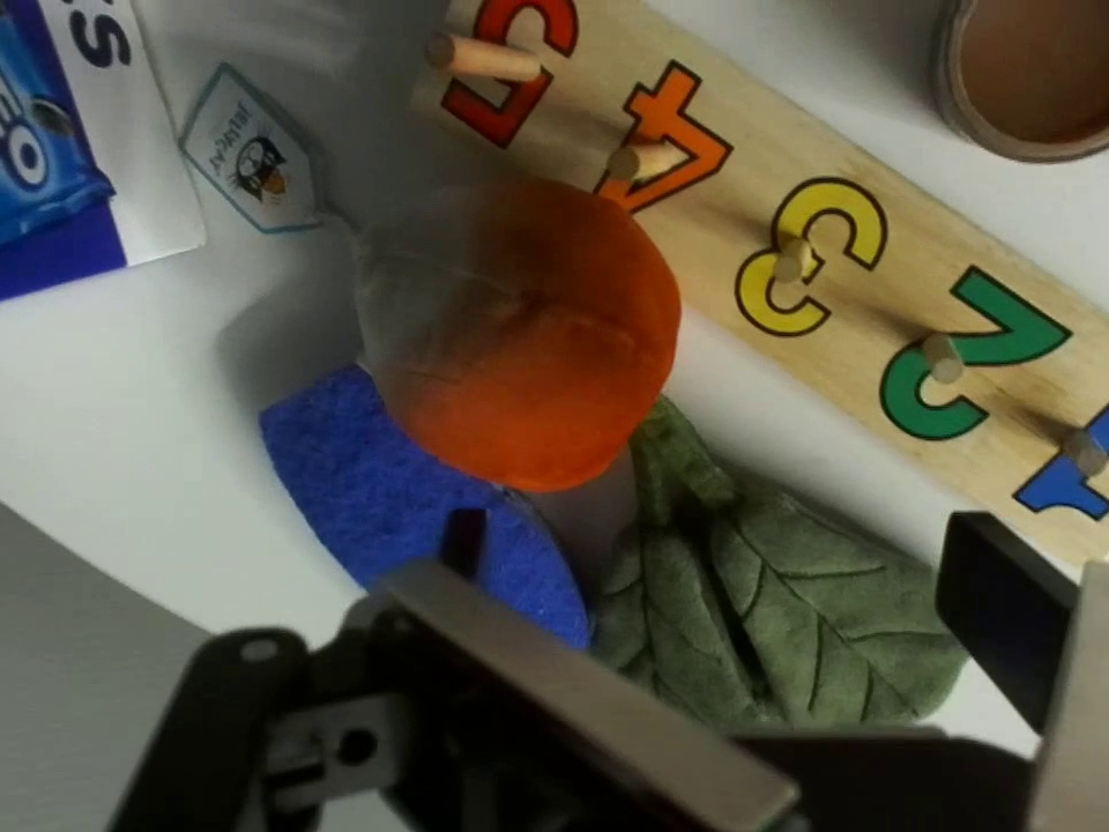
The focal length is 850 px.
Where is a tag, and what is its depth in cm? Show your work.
Position in the image: (253, 157)
Edges: (197, 101), (322, 218)
Apparent size = √((322 - 197)² + (218 - 101)²) = 171 px
True size ≈ 5.1 cm
Depth = focal length · true size / apparent size = 850 · 5.1 / 171 = 25.4 cm
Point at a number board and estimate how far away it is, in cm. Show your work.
Position in the image: (841, 272)
Edges: (761, 353), (886, 165)
Apparent size = √((886 - 761)² + (353 - 165)²) = 226 px
True size ≈ 5.4 cm
Depth = focal length · true size / apparent size = 850 · 5.4 / 226 = 20.3 cm
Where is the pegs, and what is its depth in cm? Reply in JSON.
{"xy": [945, 361], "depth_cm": 19.1}
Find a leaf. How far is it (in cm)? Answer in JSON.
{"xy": [819, 601], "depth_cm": 23.0}
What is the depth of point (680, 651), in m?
0.250
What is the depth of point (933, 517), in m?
0.235
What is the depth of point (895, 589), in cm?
22.8
